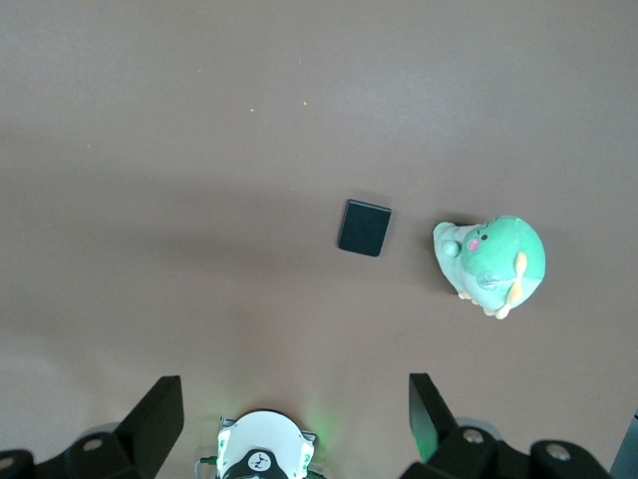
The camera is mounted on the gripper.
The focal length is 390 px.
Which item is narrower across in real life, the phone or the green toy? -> the phone
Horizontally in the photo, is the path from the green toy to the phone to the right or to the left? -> left
